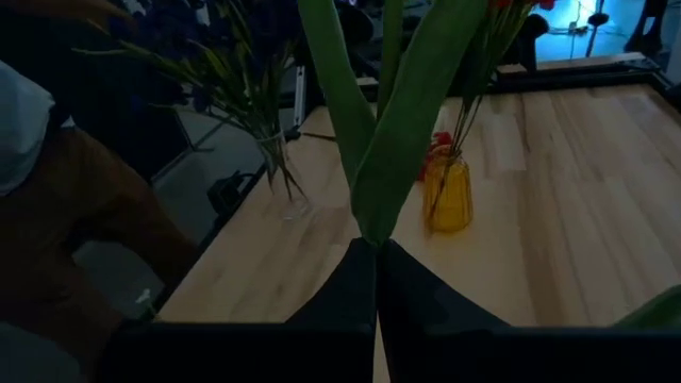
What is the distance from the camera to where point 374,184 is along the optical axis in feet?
0.34

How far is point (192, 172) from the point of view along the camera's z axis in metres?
2.67

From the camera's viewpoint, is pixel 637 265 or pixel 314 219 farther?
pixel 314 219

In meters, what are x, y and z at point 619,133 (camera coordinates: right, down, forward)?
(0.459, -0.099, 0.567)

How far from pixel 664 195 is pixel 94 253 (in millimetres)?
2629

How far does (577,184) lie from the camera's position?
0.49 meters

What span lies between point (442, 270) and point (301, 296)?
0.573 feet

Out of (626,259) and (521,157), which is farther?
(521,157)

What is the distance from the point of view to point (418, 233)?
0.47m

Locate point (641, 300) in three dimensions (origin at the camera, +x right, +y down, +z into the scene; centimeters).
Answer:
(29.7, 10.7, 34.1)

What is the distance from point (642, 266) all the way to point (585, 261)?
52 mm

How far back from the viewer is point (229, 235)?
1.807ft

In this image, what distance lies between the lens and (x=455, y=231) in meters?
0.47

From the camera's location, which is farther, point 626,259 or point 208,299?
point 208,299

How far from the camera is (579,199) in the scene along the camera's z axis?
0.47 meters

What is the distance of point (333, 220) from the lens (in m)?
0.53

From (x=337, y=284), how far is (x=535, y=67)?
627 mm

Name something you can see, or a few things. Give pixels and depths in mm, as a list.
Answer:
- green tulip leaf (404,117): 98 mm
